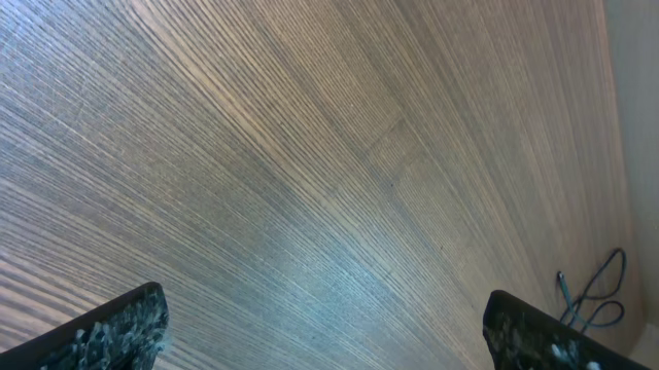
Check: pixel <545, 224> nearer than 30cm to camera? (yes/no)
No.
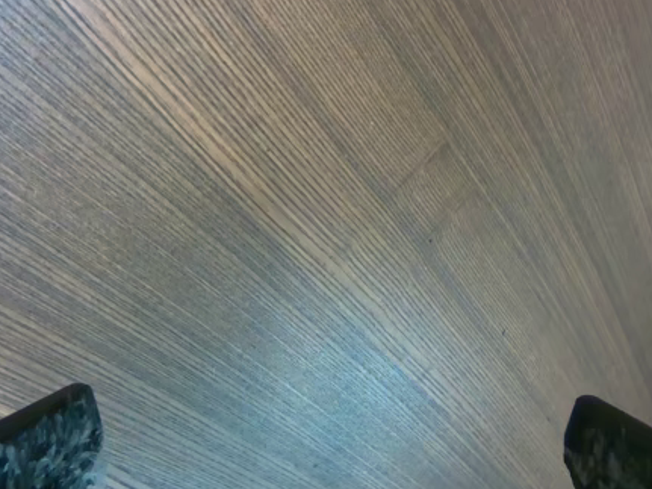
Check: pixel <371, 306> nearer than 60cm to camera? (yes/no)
Yes.
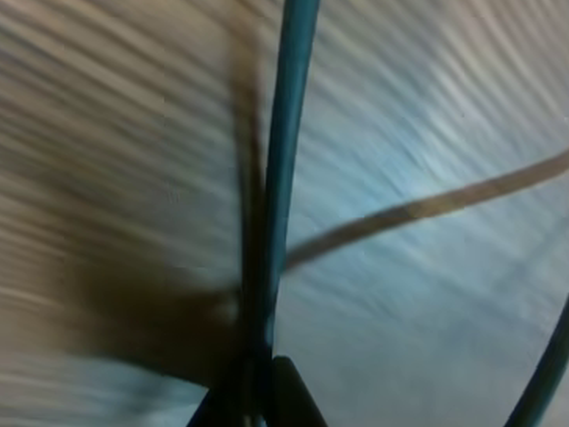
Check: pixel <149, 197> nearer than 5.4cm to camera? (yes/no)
No.
